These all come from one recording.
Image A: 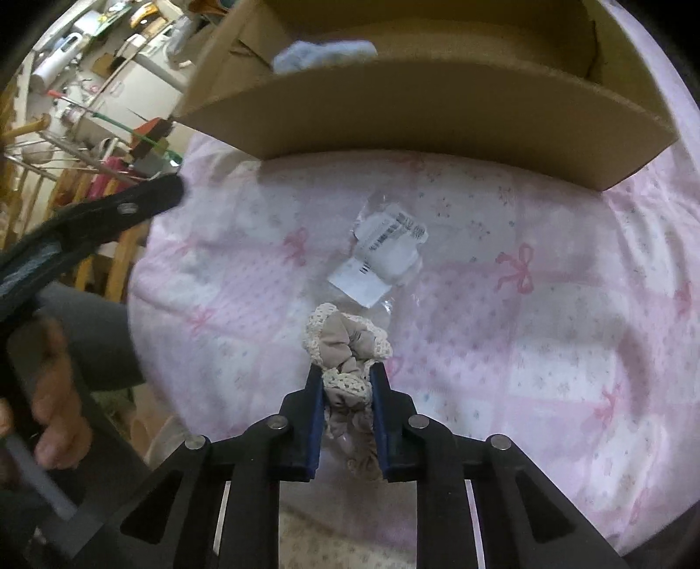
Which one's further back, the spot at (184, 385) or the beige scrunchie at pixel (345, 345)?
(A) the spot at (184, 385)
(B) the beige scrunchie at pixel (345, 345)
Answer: A
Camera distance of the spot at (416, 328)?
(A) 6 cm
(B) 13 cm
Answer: B
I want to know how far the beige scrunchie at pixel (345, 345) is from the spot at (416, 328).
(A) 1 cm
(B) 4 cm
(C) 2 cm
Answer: B
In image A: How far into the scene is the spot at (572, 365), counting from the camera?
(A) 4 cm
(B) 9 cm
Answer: B
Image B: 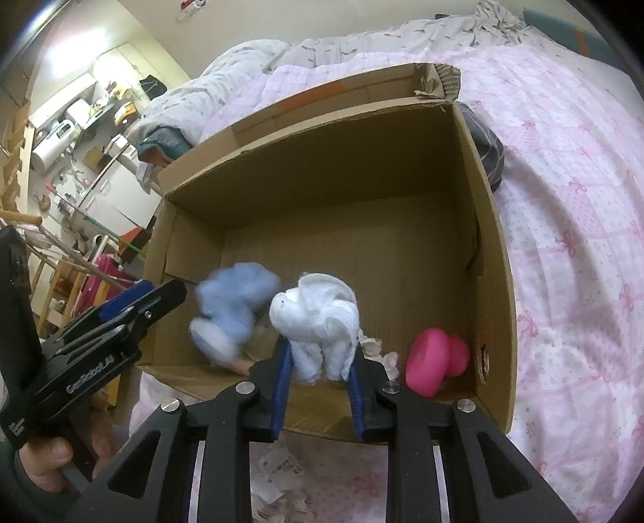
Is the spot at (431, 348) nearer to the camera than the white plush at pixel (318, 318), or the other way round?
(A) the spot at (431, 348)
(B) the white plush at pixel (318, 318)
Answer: B
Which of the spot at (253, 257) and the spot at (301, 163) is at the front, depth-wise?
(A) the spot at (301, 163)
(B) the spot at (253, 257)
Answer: A
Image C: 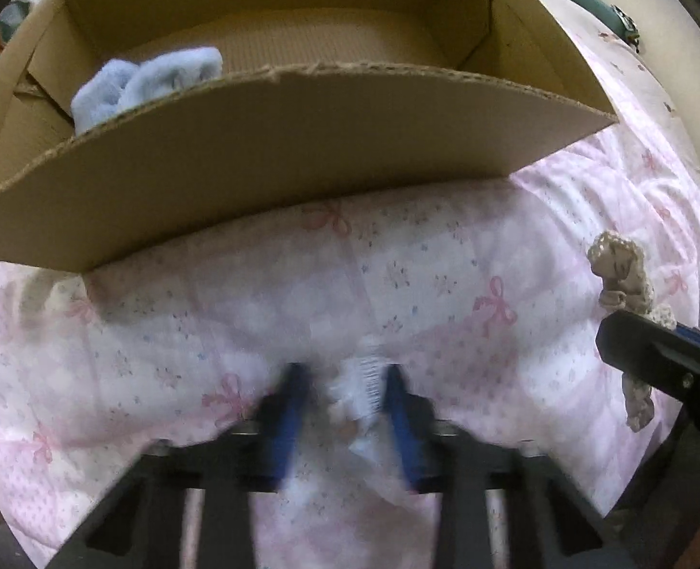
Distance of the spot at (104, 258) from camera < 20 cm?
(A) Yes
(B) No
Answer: A
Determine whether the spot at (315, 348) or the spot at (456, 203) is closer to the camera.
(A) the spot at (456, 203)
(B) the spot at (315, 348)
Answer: B
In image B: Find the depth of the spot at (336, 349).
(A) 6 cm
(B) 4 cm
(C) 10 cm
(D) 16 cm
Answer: C
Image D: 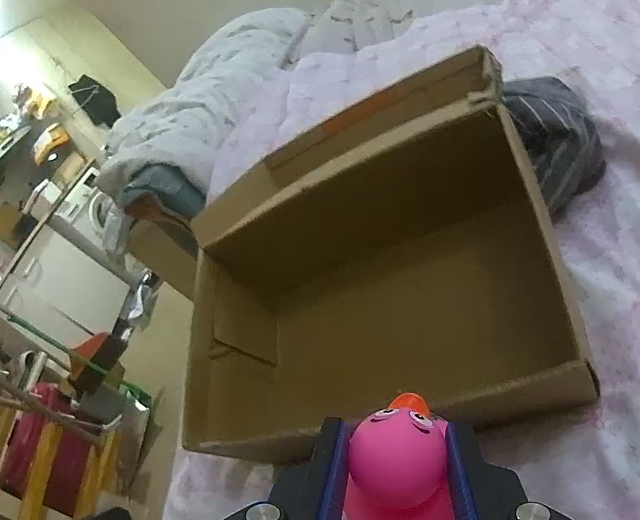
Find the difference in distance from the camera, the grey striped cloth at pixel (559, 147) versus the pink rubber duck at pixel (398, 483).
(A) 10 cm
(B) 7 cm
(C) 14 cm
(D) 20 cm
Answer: D
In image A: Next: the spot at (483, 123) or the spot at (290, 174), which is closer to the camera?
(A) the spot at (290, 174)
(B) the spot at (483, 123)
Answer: B
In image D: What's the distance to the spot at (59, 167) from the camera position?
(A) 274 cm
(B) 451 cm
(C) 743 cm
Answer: A
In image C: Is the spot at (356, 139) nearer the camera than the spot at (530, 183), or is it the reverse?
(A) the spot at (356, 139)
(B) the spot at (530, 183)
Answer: A
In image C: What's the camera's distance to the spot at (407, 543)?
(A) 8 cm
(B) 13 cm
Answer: A
